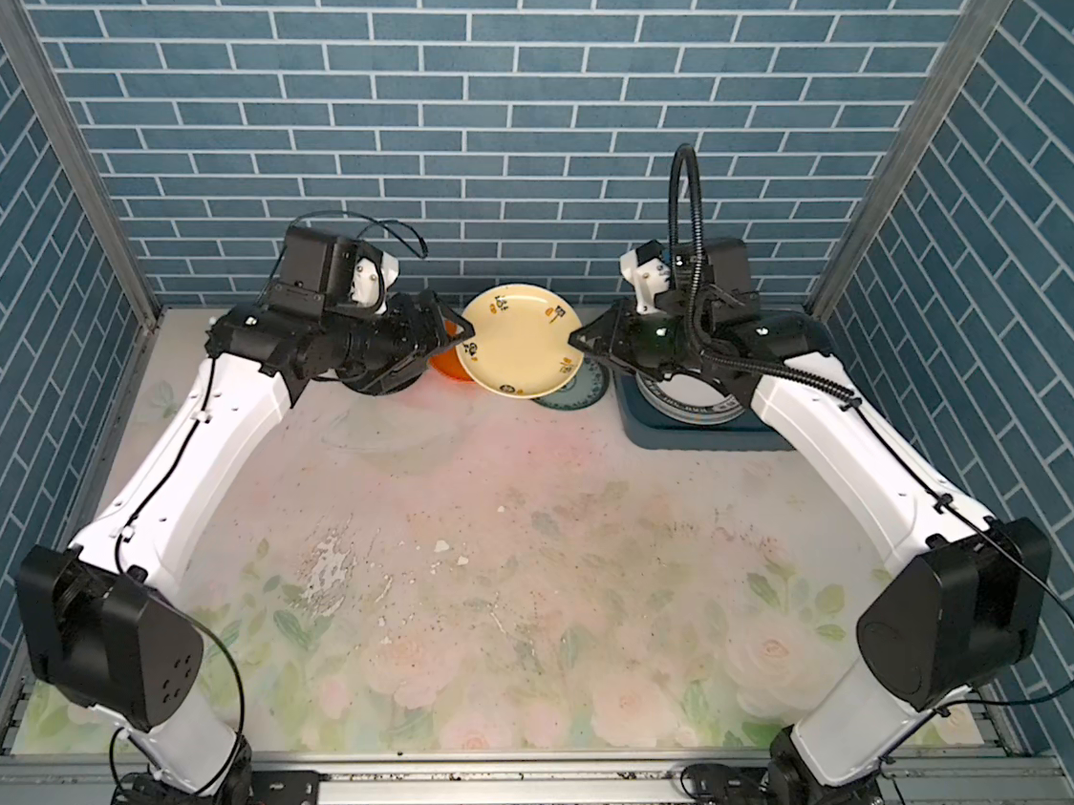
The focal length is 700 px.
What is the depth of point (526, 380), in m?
0.81
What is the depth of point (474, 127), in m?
1.01
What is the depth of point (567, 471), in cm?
103.7
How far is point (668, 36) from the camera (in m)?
0.91
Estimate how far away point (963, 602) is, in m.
0.45
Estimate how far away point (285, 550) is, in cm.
95.4
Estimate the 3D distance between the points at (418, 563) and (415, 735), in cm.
21.1
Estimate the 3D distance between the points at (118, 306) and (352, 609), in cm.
68.4
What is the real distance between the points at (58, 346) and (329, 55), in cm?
56.3
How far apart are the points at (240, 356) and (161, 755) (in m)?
0.33
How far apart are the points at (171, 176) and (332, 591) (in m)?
0.68
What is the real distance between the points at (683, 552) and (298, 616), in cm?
51.7
